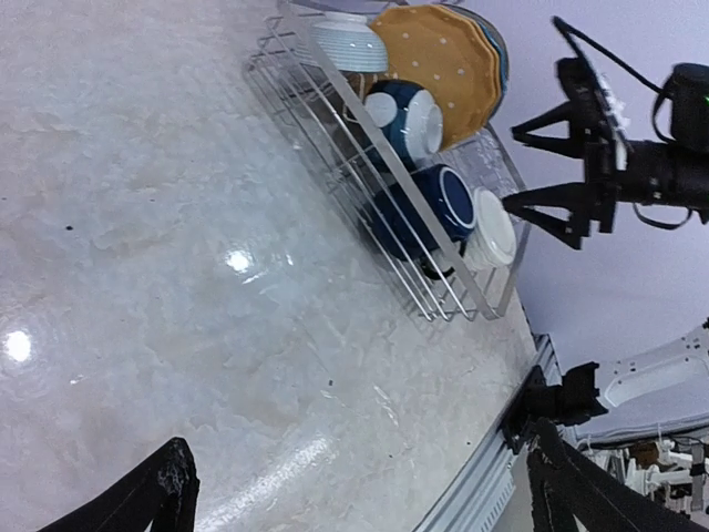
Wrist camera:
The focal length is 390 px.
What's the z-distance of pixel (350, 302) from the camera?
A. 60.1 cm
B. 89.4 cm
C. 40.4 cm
C

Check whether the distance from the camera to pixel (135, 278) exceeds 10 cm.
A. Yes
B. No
A

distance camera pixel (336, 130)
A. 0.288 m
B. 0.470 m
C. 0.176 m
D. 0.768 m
B

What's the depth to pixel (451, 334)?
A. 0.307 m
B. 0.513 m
B

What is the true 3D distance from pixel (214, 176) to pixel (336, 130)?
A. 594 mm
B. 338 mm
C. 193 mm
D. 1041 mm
C

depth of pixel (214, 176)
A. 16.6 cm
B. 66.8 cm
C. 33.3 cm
C

